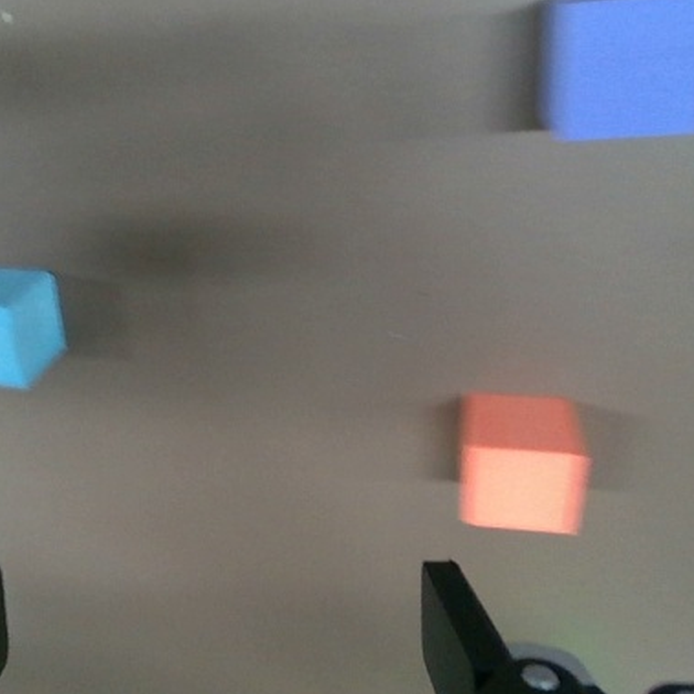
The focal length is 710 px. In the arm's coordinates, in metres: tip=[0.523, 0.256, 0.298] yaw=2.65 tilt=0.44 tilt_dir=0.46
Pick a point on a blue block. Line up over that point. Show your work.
Blue block: pixel (628, 57)
Going straight down, the gripper lands at: (368, 197)
Offset right in the image ≈ 0.115 m
Offset up in the image ≈ 0.089 m
Image right, in the arm's axes = (cos(yaw), sin(yaw)) = (cos(2.65), sin(2.65)) = (-0.882, 0.472)
Image up, in the arm's axes = (-sin(yaw), cos(yaw)) = (-0.472, -0.882)
Move = offset right * image right + offset up * image up = 0.115 * (-0.882, 0.472) + 0.089 * (-0.472, -0.882) = (-0.143, -0.024) m
Target = tip + move = (0.523, 0.256) + (-0.143, -0.024) = (0.380, 0.232) m
Distance to move = sqrt((-0.143)^2 + (-0.024)^2) = 0.145 m
Lined up to begin with (within 0.02 m)? 0.145 >= 0.02, so no
